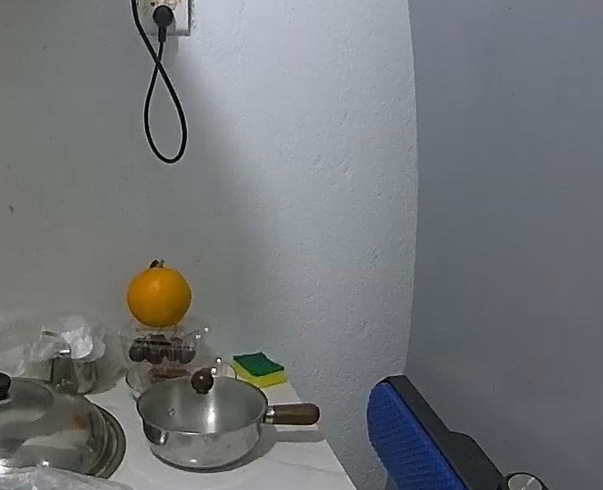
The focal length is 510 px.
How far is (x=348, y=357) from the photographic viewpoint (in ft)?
3.20

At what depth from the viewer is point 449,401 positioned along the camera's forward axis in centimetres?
65.5

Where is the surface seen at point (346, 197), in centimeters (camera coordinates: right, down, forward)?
(8.3, -8.5, 92.5)

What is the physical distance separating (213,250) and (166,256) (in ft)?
0.27

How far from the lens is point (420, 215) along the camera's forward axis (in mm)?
724

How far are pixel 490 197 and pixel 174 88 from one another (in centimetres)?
54.2

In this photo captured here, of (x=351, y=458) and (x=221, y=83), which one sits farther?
(x=351, y=458)

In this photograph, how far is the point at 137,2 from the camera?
2.509 feet

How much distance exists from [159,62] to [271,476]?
0.66 meters

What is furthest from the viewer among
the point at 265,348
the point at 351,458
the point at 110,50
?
the point at 351,458

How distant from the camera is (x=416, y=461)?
9.8 cm

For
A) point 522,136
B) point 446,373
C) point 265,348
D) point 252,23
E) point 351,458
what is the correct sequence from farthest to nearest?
point 351,458, point 265,348, point 252,23, point 446,373, point 522,136

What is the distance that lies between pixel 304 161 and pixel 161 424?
1.675ft

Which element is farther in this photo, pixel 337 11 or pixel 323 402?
pixel 323 402

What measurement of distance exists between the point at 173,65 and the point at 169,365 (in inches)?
19.51

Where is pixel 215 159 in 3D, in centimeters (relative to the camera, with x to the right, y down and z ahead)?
(-14.4, -14.7, 84.7)

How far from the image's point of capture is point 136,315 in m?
0.71

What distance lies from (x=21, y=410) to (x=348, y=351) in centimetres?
61.6

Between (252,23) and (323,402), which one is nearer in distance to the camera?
(252,23)

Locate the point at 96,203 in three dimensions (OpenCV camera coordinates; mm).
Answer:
(-344, -70, 798)

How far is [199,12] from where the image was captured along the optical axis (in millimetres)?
803

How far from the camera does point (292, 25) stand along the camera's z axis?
853 mm

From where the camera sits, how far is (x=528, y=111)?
49.6cm
